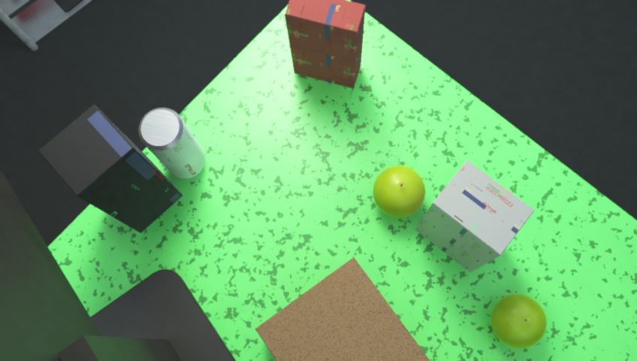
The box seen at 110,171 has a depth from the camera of 25 in.
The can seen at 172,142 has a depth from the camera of 28 in.
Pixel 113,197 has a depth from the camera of 27 in.
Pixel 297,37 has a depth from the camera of 31 in.
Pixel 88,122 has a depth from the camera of 26 in.
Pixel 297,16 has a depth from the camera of 29 in.
